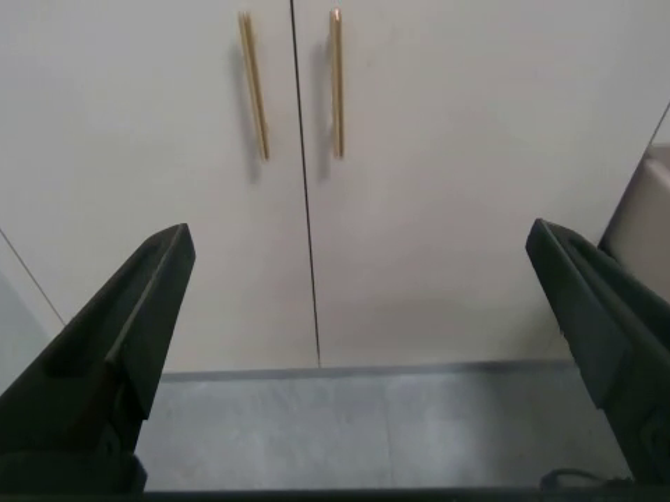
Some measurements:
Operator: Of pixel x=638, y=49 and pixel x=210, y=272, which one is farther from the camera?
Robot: Pixel x=210, y=272 is further.
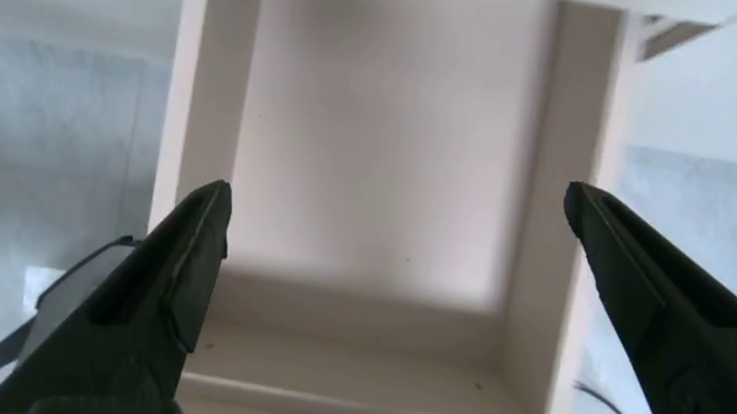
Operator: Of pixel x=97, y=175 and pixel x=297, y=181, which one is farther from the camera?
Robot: Pixel x=97, y=175 is further.
